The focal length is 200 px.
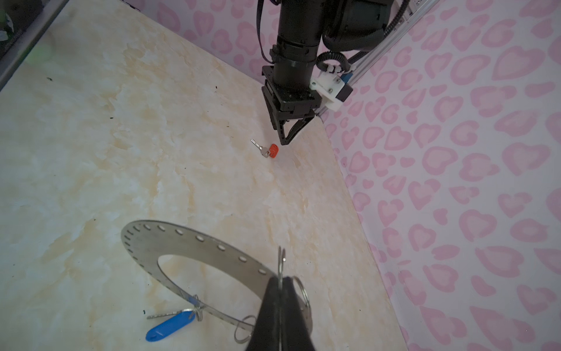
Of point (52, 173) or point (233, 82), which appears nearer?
point (52, 173)

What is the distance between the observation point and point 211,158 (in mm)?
362

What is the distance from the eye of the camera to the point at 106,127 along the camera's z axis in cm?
27.6

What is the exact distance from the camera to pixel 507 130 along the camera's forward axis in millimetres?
424

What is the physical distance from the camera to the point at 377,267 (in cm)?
55.7

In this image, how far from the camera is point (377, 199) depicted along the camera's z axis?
0.60m

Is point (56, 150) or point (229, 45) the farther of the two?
point (229, 45)

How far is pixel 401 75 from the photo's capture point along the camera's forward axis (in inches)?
24.33

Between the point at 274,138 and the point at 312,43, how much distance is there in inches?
11.40

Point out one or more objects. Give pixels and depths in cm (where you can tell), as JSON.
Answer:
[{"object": "perforated steel keyring", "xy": [182, 246]}, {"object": "heart-print wall", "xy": [455, 152], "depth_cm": 48.4}, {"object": "blue-tagged key", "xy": [169, 326], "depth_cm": 21.1}]

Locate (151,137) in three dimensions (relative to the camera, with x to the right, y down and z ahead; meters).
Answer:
(-0.201, -0.057, 0.309)

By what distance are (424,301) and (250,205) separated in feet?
1.57

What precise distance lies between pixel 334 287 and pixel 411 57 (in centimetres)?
66.1

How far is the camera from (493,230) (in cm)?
41.3

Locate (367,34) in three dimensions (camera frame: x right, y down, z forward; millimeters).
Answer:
(106, -161, 237)

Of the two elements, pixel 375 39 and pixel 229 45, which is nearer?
pixel 375 39

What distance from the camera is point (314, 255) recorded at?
0.41 m

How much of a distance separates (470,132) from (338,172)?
33.4 cm
